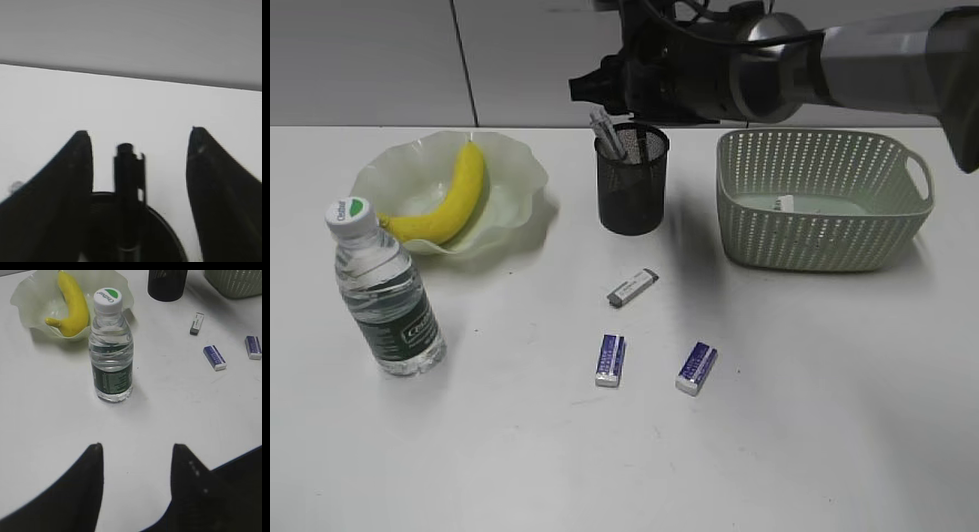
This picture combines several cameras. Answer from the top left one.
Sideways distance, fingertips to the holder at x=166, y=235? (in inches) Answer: 0.4 in to the right or so.
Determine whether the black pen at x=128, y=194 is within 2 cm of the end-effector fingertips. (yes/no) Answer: No.
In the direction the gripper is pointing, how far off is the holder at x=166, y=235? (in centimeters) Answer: Approximately 0.9 cm.
